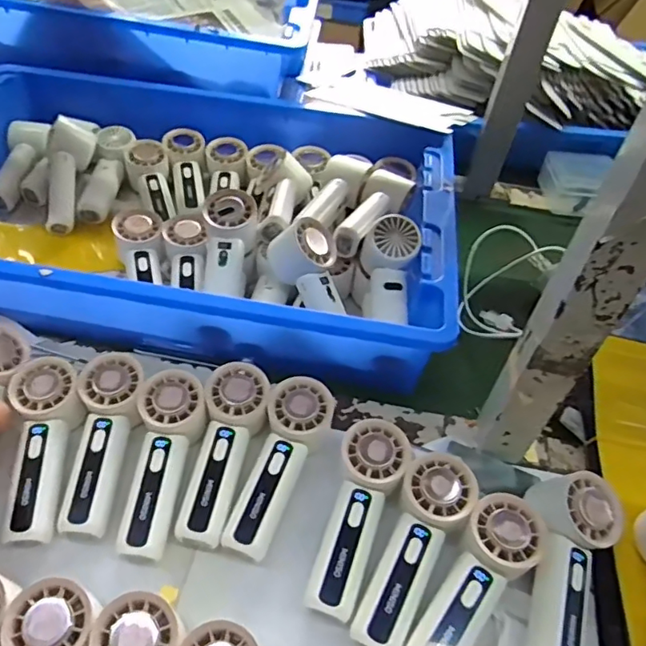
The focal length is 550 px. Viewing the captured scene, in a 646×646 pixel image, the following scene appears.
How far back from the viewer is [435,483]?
1.472 ft

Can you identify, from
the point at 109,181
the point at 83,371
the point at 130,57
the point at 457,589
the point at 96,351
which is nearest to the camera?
the point at 457,589

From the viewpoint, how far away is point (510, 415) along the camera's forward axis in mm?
482

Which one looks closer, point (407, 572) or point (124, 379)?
point (407, 572)

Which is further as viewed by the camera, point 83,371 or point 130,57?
point 130,57

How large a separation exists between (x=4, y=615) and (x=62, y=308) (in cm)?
30.8

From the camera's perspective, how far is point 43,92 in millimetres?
806

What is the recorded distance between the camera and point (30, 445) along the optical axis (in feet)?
1.482

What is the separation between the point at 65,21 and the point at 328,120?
41.0 centimetres

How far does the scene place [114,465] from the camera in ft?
1.511

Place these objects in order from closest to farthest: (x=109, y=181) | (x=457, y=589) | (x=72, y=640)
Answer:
1. (x=72, y=640)
2. (x=457, y=589)
3. (x=109, y=181)

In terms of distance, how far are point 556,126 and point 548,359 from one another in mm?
578

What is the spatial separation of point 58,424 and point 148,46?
59.8 centimetres

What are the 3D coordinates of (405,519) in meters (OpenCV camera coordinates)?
(0.066, 0.160, 0.447)

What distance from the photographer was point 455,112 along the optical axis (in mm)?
814

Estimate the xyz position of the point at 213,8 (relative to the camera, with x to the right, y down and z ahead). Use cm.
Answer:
(-21.0, -59.7, 107.0)

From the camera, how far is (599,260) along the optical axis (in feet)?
1.176

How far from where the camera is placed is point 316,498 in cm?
46.8

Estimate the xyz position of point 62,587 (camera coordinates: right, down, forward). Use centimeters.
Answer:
(-18.0, 18.3, 36.7)

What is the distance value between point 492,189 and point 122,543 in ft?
2.366

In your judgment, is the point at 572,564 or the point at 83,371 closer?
the point at 572,564

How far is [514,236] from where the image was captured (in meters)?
0.725

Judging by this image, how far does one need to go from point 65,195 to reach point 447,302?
0.493 m
